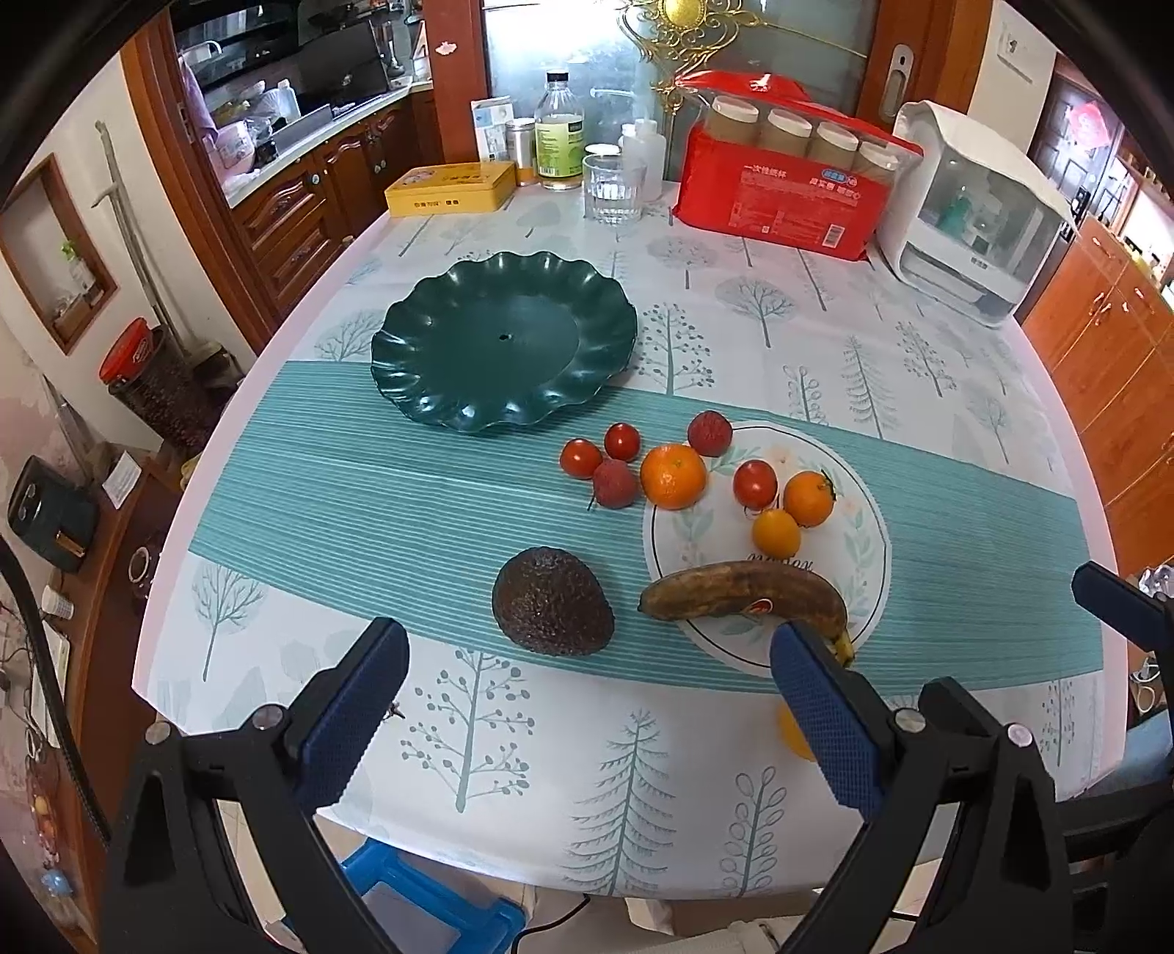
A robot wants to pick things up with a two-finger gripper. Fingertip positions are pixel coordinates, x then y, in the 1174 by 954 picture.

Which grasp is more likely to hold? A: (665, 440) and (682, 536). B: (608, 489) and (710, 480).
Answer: A

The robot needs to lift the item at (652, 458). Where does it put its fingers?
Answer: [[640, 449], [674, 533]]

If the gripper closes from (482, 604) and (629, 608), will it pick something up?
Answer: Yes

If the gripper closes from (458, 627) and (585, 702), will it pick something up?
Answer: No

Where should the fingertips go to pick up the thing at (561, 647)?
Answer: [[481, 624], [623, 591]]

